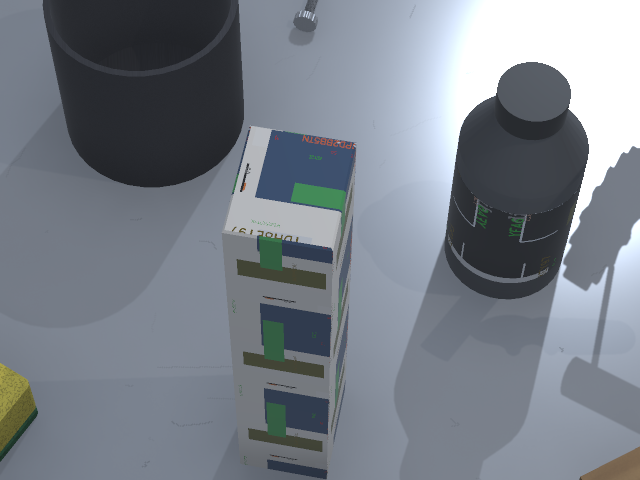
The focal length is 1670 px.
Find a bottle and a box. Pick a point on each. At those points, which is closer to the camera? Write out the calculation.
Bottle: at (516, 184), depth ~ 69.0 cm
Box: at (289, 296), depth ~ 58.7 cm
Comparison: 58.7 < 69.0
Answer: box
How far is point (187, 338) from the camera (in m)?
0.753
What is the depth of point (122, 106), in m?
0.741
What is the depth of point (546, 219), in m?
0.710
